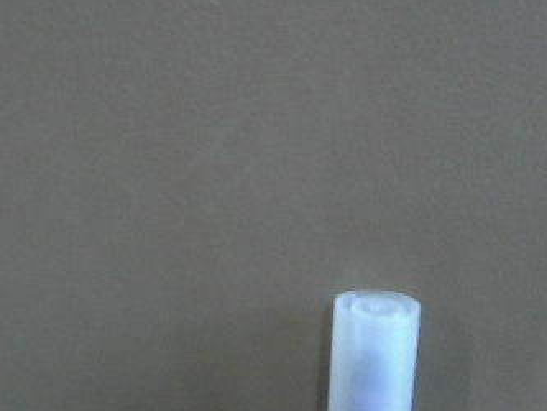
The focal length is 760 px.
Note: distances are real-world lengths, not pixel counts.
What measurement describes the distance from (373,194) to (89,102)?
54 mm

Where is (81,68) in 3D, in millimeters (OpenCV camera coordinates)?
(-34, -24, 134)

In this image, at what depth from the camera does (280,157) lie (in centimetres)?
13.9

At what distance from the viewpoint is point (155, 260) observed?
14.4 cm

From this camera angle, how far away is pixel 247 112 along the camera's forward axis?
5.40 inches

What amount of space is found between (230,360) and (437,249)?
0.148 ft

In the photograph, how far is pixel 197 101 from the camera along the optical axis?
0.136 meters

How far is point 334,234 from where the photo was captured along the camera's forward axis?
143mm

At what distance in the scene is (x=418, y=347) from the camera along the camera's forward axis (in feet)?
0.490

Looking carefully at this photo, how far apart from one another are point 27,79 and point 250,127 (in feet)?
0.133

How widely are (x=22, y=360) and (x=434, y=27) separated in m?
0.099

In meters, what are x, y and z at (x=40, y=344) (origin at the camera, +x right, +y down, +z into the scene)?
(-0.044, 0.026, 0.147)

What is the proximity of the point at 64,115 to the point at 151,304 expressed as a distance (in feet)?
0.127

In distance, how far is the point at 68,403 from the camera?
0.150 metres

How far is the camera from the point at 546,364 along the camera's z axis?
0.151 m

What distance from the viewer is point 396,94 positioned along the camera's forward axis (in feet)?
0.450

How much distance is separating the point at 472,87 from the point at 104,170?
6.9cm

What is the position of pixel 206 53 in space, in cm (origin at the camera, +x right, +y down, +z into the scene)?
(-1.2, -2.7, 13.4)
